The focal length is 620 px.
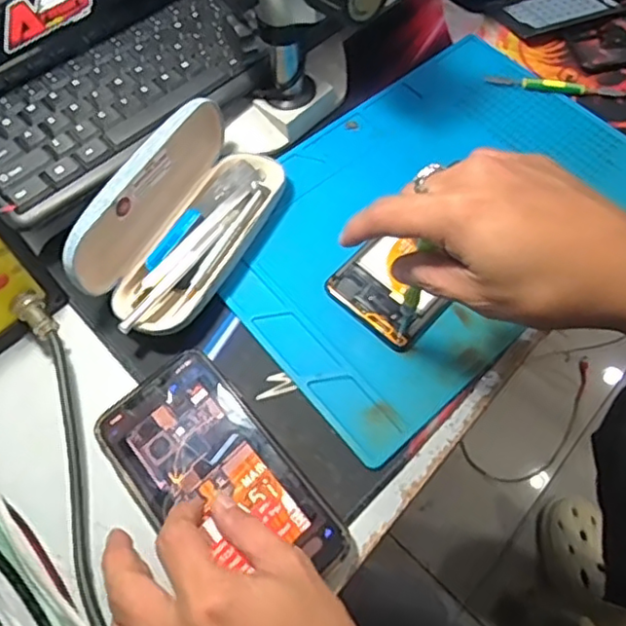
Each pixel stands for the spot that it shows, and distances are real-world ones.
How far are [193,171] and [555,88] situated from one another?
0.319 meters

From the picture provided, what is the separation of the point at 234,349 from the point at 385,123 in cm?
23.1

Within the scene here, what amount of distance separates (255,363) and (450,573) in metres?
0.757

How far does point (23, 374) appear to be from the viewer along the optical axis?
438 mm

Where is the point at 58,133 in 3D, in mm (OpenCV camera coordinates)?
(-182, -130, 448)

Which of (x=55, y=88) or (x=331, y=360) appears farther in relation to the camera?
(x=55, y=88)

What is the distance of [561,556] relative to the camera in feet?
3.223

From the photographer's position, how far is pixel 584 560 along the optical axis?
0.956m

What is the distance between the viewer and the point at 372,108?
515 millimetres

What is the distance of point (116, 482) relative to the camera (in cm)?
40.0

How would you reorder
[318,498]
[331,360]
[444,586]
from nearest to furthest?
[318,498], [331,360], [444,586]

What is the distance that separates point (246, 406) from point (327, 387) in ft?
0.171

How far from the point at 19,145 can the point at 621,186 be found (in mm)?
462

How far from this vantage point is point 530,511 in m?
1.038

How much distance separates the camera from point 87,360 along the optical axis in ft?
1.431

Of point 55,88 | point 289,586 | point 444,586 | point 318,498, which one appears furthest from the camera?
point 444,586

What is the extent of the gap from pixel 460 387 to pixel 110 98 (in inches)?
12.95

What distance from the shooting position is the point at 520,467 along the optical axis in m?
1.058

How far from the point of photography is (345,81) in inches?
20.58

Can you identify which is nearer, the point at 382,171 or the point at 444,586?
the point at 382,171

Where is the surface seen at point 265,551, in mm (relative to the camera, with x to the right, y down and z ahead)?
(-23, 116, 332)

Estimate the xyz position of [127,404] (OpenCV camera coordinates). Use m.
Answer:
(-0.114, 0.054, 0.406)

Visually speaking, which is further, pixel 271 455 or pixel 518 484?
pixel 518 484
